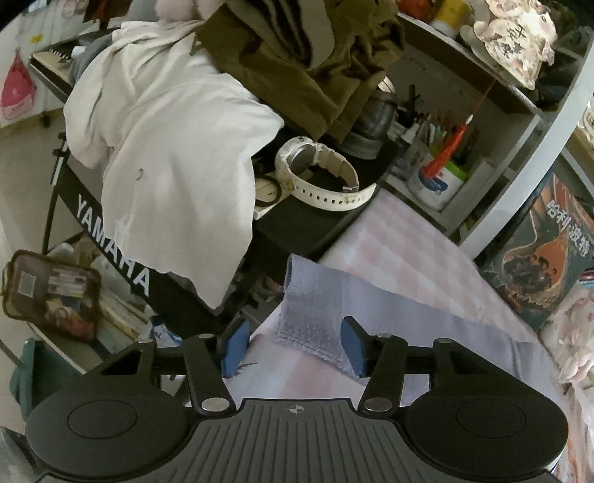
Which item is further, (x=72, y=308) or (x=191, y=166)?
(x=72, y=308)

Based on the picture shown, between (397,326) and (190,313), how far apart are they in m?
0.481

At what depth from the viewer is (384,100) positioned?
0.913 ft

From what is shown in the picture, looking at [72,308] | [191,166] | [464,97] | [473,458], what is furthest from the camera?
[72,308]

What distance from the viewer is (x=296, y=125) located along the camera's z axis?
0.253 metres

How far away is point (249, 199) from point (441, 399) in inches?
7.39

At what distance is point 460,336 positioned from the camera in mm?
248

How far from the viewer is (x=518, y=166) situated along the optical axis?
0.339 m

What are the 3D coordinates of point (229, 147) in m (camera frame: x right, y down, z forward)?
(-0.055, -0.089, 0.209)

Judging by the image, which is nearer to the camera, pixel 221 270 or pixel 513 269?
pixel 221 270

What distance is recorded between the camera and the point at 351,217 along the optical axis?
0.276 meters

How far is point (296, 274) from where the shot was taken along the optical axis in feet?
0.677

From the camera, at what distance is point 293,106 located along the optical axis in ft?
0.798

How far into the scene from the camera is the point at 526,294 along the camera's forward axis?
0.354m

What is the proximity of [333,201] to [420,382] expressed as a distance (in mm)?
169

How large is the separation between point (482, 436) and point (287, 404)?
0.047 metres

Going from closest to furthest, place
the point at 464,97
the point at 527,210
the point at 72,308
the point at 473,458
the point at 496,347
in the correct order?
1. the point at 473,458
2. the point at 496,347
3. the point at 527,210
4. the point at 464,97
5. the point at 72,308

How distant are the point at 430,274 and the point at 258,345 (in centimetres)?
24.2

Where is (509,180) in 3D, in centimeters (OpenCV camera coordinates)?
(34.9, -12.5, 34.6)

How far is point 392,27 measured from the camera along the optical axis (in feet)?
0.922

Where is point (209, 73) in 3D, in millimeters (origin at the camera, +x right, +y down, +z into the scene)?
(-85, -175, 215)

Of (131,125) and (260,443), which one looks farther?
(131,125)

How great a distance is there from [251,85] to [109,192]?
17.4cm
